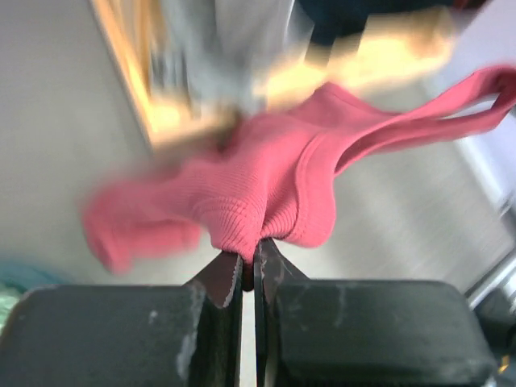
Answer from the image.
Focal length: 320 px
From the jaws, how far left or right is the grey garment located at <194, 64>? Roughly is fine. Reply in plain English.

7 centimetres to the left, roughly.

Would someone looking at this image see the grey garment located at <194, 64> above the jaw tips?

Yes.

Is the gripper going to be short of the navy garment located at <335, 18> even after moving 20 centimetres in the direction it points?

yes

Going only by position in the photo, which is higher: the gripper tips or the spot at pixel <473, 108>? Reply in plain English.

The spot at pixel <473, 108> is higher in the photo.

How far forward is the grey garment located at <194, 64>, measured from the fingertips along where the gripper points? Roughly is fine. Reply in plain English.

Estimated 29 centimetres.

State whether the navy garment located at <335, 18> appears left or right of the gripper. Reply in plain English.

right

